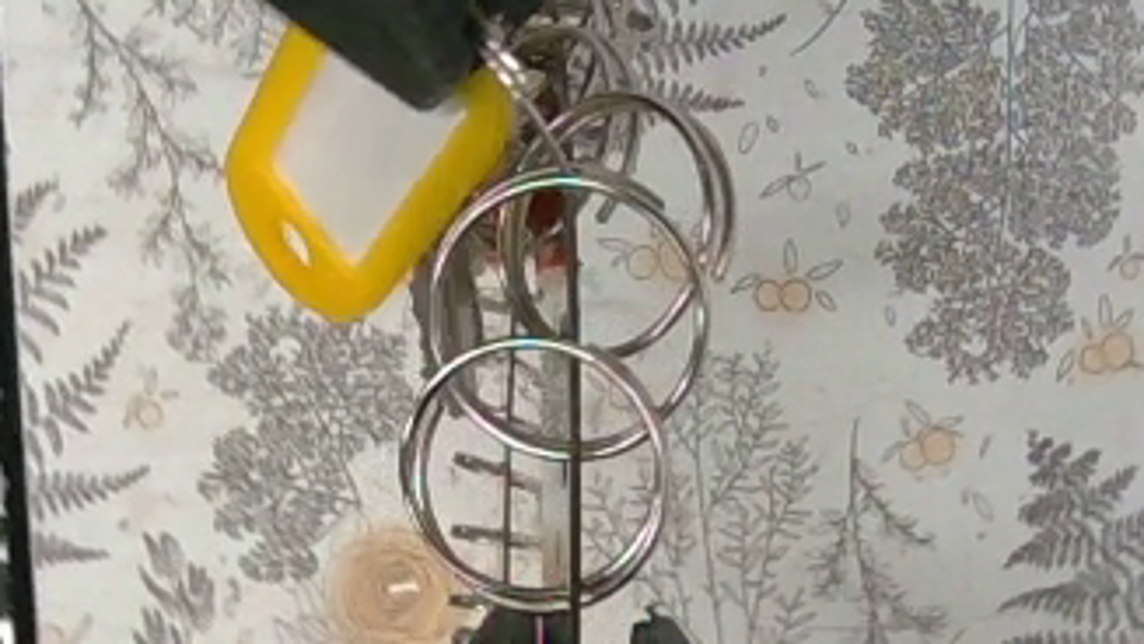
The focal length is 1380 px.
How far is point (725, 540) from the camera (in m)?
0.404
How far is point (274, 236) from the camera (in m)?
0.136
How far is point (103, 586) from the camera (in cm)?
40.6
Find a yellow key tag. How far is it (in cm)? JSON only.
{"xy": [351, 180], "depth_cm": 13.1}
